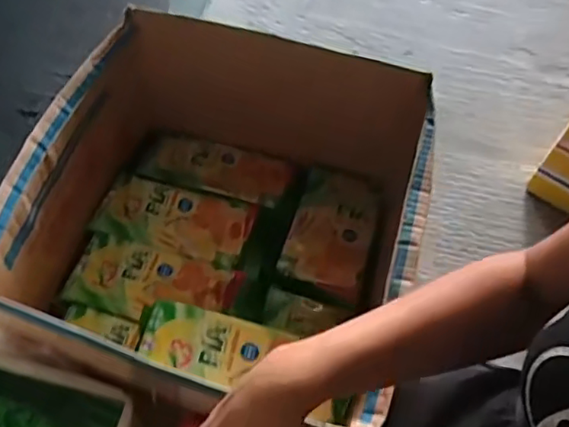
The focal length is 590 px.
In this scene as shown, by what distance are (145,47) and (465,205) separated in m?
1.313

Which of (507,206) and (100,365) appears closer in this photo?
(100,365)

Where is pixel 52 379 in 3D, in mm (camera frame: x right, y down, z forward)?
(-197, 141, 479)

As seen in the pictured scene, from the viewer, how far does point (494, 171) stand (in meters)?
1.894

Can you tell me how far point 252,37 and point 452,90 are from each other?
1.528 metres

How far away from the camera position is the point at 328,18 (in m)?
2.172

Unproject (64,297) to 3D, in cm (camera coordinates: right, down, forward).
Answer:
(-26.7, 10.2, 69.1)

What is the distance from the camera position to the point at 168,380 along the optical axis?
0.469 m

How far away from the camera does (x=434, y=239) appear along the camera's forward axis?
1.732 meters

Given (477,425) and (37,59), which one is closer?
(477,425)

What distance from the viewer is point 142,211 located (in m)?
0.774

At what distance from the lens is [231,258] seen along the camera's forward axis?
739mm

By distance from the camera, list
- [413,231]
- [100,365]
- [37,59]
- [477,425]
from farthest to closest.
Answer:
1. [37,59]
2. [413,231]
3. [100,365]
4. [477,425]

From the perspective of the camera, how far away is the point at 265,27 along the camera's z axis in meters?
2.174

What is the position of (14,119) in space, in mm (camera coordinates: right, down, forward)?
(-874, -304, 1868)

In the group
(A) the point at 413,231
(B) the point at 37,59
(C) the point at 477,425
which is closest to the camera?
(C) the point at 477,425

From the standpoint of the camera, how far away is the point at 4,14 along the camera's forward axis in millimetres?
1659

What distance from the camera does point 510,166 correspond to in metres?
1.900

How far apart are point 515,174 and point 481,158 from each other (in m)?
0.109

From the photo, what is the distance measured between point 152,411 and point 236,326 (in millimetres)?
135

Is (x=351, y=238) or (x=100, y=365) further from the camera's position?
(x=351, y=238)

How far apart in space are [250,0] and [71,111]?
1.604m

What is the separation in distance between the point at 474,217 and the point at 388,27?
82.9 centimetres
